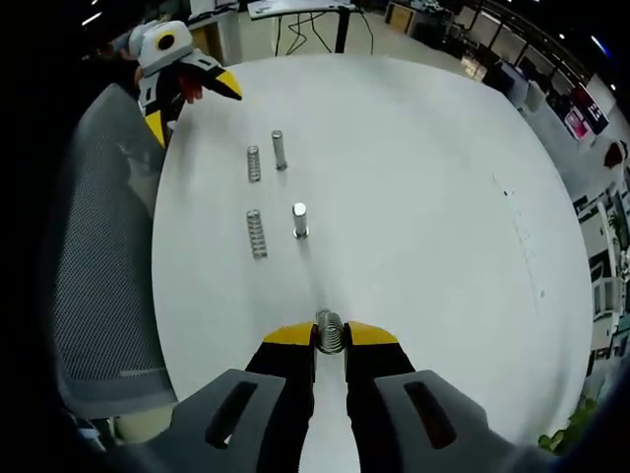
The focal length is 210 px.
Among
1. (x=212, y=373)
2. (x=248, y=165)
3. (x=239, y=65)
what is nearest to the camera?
(x=212, y=373)

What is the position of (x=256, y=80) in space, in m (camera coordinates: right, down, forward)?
(-0.142, -0.330, 0.341)

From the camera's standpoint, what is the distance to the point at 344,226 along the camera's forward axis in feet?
0.763

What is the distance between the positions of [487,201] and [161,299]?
49.7 centimetres

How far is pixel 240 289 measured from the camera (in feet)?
0.660

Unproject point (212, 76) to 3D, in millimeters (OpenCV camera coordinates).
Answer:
(-136, -194, 174)

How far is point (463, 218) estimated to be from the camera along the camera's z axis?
0.249m

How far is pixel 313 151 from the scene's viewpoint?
0.883 feet

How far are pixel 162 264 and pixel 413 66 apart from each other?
0.746 m

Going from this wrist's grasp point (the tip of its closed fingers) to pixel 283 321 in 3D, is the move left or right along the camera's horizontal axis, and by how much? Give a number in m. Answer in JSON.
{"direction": "left", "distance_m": 0.043}

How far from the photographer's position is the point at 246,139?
0.274 meters

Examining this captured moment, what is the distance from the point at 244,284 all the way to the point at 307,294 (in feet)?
0.219

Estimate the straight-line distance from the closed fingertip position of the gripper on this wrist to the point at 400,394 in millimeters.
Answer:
81

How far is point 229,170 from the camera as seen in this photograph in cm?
25.3

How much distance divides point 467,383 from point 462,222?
225 millimetres

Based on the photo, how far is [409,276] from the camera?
216 mm

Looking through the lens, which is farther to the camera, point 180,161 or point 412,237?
point 180,161

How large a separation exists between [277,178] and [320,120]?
0.423ft

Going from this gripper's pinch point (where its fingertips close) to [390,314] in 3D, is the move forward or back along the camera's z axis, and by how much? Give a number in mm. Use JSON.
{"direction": "forward", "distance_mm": 74}

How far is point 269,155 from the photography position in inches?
10.38

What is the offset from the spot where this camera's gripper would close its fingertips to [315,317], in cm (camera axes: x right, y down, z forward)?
(-1.1, 2.1, 7.0)

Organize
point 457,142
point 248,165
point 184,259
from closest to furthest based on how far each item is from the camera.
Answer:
point 184,259 < point 248,165 < point 457,142

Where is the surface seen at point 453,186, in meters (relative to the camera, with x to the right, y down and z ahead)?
(0.198, -0.073, 0.268)

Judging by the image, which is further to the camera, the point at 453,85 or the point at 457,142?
the point at 453,85

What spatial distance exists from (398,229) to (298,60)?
47.5 cm

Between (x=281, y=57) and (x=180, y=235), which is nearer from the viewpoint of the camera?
(x=180, y=235)

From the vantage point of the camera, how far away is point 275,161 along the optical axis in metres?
0.260
